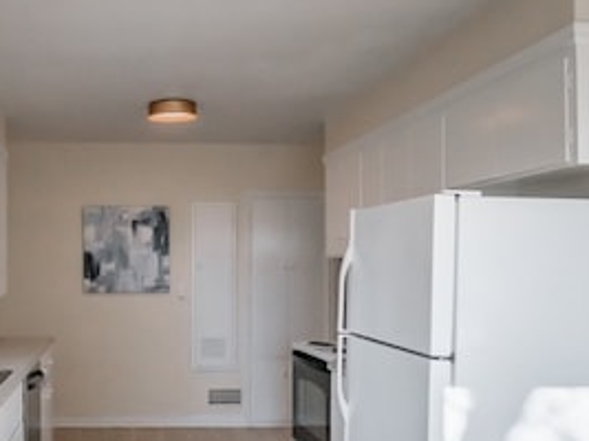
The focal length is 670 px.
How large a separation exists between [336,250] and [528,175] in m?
1.98

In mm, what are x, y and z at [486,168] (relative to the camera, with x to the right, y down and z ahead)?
(757, -205, 3087)

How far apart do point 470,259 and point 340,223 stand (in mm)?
2260

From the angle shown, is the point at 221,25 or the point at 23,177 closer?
the point at 221,25

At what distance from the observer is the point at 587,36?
2.59 meters

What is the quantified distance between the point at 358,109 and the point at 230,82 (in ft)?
3.04

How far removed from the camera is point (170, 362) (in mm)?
5525

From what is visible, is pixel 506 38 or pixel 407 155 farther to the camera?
pixel 407 155

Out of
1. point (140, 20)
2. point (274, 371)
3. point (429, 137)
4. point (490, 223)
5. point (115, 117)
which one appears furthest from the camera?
point (274, 371)

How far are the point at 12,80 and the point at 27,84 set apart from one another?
12 centimetres

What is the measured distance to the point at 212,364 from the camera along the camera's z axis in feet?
18.4

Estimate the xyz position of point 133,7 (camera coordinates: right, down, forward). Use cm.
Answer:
(-67, -87, 274)

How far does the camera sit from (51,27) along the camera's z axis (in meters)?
2.89

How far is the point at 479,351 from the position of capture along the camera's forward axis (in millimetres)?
2399

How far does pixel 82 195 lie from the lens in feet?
17.8

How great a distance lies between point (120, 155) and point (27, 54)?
236 centimetres

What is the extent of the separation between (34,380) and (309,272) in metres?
2.98

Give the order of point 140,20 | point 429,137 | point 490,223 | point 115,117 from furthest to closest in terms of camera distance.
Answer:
point 115,117 → point 429,137 → point 140,20 → point 490,223

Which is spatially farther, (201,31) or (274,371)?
(274,371)

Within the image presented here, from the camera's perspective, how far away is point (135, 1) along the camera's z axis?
8.78 ft

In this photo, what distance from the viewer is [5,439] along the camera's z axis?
251 centimetres

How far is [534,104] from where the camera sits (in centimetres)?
278

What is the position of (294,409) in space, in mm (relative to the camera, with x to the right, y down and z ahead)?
(-18, 1197, 4289)
